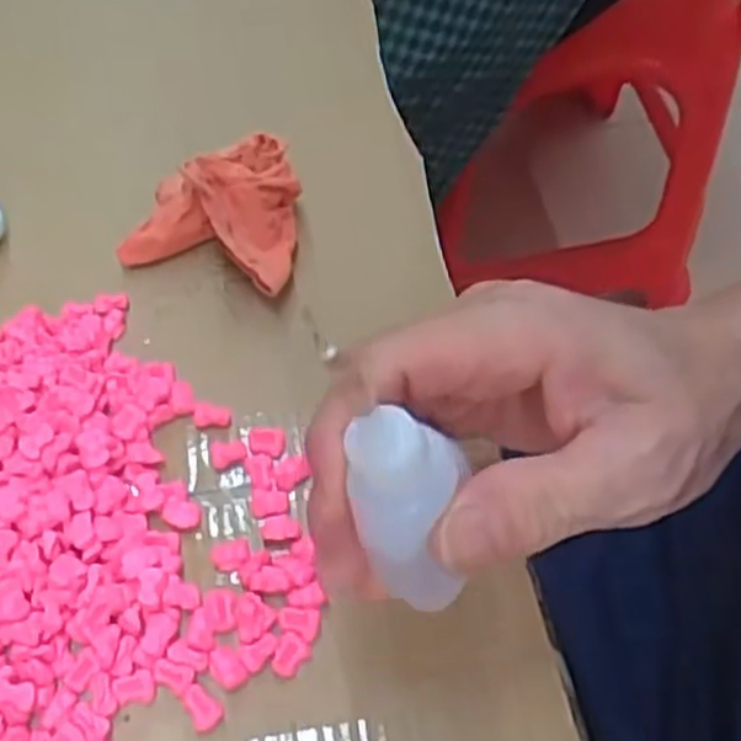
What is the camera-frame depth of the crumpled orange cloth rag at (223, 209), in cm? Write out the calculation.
Edge pixels: (118, 246), (297, 246)
Actual size across the view ~ 6.4 cm
Apparent size = 297 - 118 = 179 px
Focal length ~ 920 px
Distance = focal length * actual size / apparent size = 920 * 6.4 / 179 = 32.9 cm
